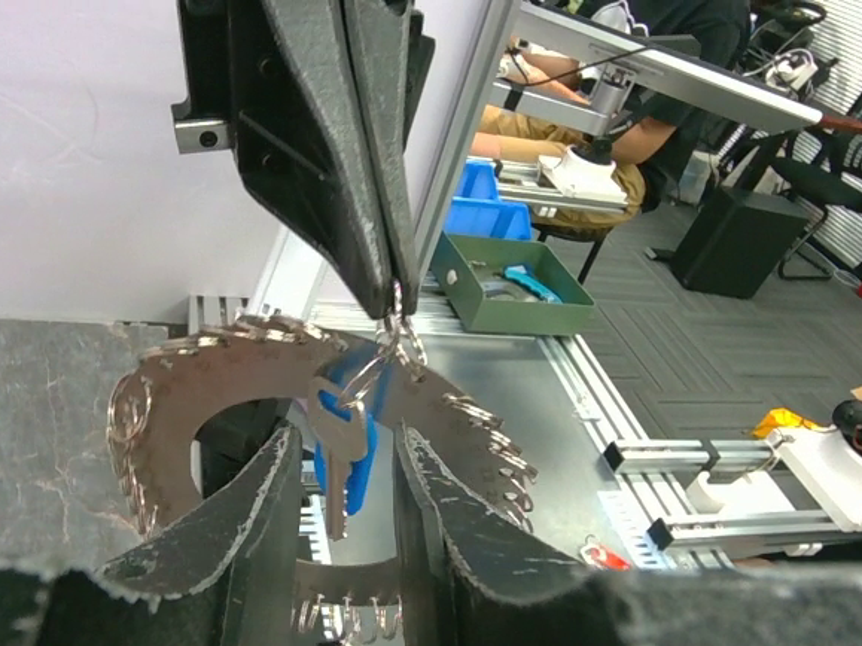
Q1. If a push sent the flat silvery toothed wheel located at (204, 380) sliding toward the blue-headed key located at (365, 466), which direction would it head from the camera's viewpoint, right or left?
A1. right

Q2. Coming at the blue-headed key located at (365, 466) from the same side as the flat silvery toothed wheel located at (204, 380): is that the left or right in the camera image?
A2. left

